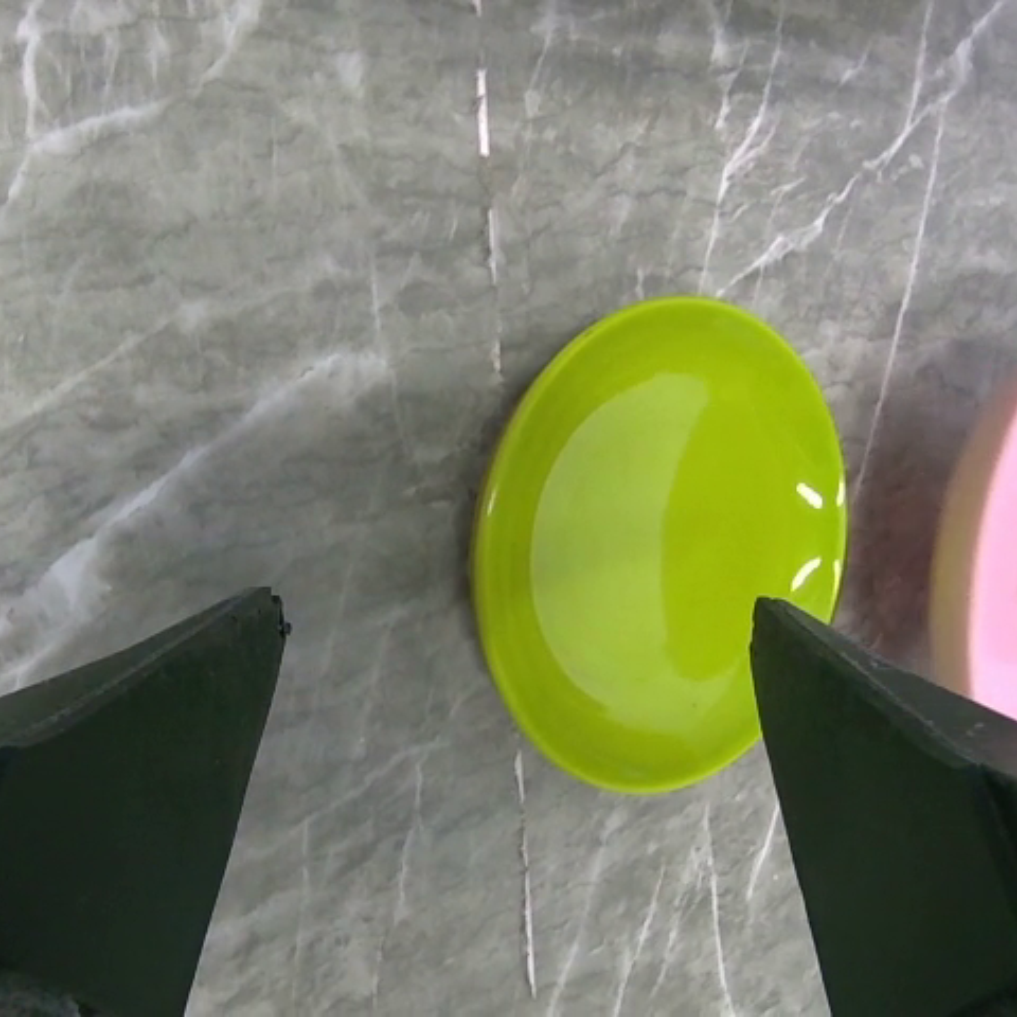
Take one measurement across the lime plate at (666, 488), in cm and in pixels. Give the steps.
Real span: about 14.7 cm
Edges: (536, 742), (779, 335)
Apparent span = sqrt((779 - 536)^2 + (742 - 335)^2) = 474 px
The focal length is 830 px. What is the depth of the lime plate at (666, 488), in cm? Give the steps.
Depth = focal length * real span / apparent span = 830 * 14.7 / 474 = 25.7 cm
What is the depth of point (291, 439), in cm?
21.0
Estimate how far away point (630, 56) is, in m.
0.255
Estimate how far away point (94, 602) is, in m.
0.189
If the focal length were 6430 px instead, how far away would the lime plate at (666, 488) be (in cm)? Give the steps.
Depth = focal length * real span / apparent span = 6430 * 14.7 / 474 = 199.4 cm
